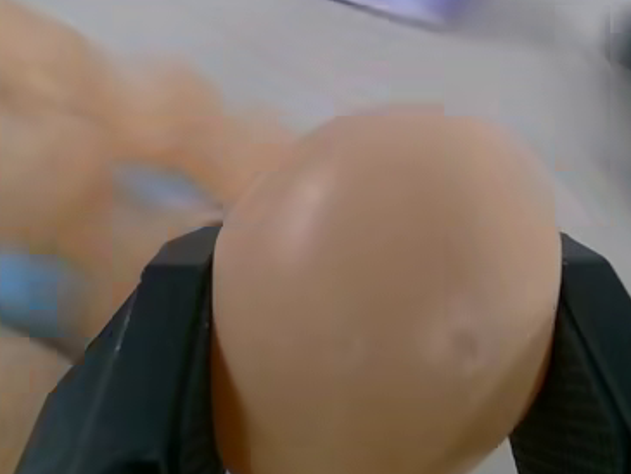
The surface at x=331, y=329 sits 6 centimetres from the camera.
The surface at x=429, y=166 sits 7 centimetres from the camera.
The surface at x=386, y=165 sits 7 centimetres from the camera.
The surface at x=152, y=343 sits 6 centimetres from the camera.
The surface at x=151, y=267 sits 8 centimetres from the camera.
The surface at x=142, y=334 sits 7 centimetres from the camera.
